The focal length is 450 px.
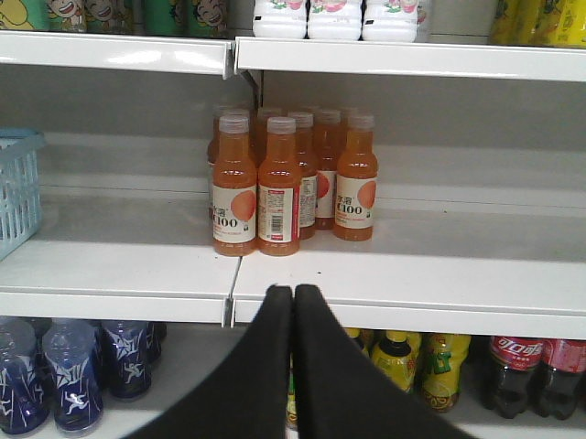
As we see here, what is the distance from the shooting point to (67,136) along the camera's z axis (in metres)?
0.849

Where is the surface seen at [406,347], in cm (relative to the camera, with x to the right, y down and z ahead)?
(17.1, 20.9, 67.1)

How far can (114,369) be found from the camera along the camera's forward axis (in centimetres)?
76.3

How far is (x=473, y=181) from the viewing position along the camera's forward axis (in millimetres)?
858

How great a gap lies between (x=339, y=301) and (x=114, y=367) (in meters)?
0.434

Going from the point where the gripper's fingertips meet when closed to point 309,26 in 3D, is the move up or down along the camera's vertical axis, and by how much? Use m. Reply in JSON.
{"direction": "up", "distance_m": 0.244}

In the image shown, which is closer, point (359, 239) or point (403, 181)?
point (359, 239)

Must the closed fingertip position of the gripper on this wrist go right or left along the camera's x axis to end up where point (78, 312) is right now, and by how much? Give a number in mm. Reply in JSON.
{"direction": "left", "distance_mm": 259}

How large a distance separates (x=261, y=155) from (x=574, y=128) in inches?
22.89

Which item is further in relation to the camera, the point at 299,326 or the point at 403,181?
the point at 403,181

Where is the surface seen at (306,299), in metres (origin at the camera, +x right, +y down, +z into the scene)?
(0.004, 0.022, 0.106)

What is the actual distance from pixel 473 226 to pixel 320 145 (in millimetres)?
316

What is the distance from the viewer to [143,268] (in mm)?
617

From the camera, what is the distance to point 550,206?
0.865 m

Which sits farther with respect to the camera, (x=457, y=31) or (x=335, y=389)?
(x=457, y=31)

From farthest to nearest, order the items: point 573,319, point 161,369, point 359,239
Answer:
point 161,369 > point 359,239 > point 573,319

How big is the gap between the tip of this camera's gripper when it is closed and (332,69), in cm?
37.3

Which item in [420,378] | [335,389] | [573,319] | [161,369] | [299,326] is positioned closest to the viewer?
[335,389]

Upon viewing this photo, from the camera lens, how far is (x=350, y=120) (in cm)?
68.8

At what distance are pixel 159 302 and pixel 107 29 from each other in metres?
0.385

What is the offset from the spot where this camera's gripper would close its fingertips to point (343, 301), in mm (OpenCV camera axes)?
(65, 88, 439)

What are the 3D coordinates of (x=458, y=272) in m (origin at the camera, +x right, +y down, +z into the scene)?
(0.236, 0.093, 0.641)

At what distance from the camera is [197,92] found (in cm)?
82.1

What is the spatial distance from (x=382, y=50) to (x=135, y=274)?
1.355 ft

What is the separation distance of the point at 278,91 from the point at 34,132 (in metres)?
0.400

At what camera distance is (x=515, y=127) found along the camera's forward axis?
2.700 ft

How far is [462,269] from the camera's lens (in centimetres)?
65.1
